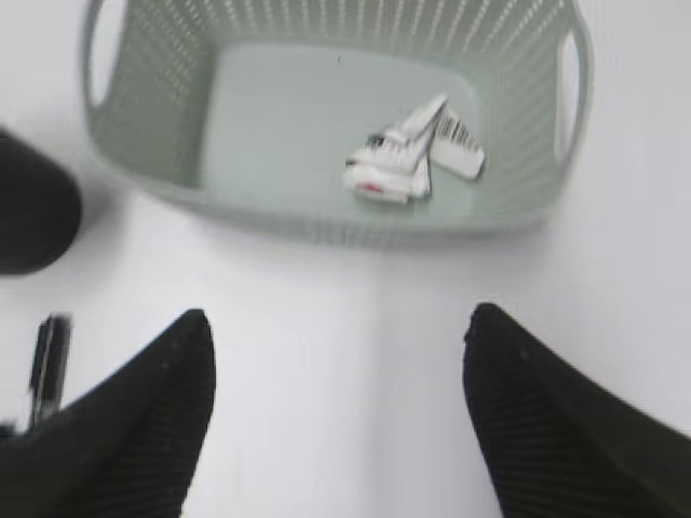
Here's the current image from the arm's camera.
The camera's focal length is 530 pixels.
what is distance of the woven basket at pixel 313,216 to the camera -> 21.8 cm from the camera.
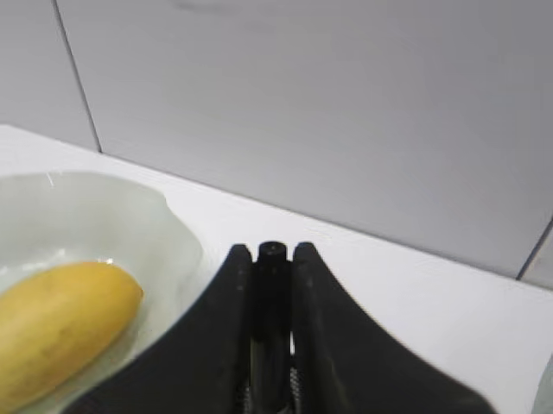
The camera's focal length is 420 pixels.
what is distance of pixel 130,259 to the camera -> 29.6 cm from the camera.
